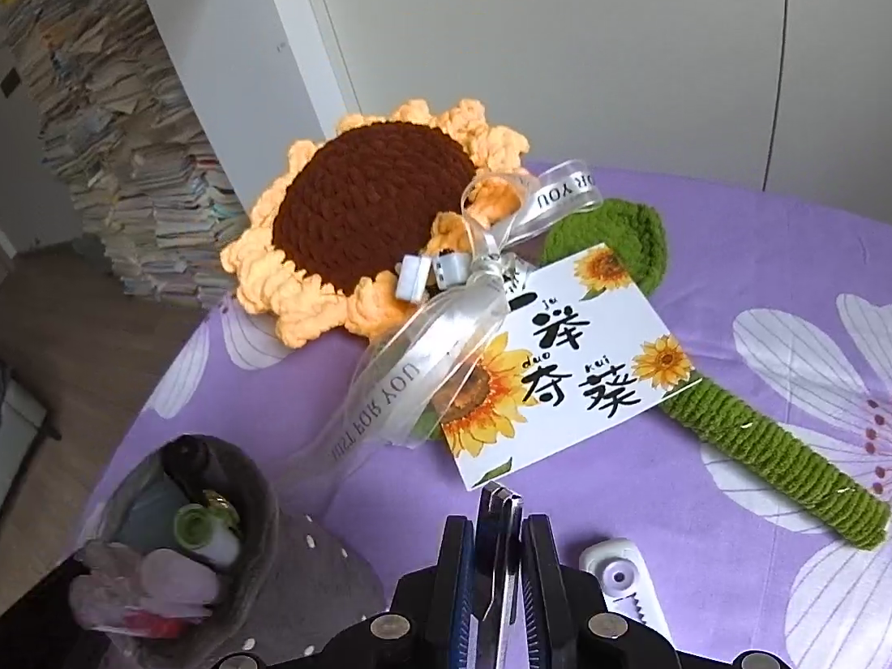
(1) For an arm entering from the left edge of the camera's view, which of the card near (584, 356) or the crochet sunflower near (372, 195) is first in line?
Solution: The crochet sunflower.
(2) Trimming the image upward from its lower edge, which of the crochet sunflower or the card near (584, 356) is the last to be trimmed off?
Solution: The crochet sunflower.
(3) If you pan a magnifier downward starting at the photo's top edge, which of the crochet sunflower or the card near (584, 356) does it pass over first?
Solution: The crochet sunflower.
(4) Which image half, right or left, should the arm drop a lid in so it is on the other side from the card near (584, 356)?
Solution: Left.
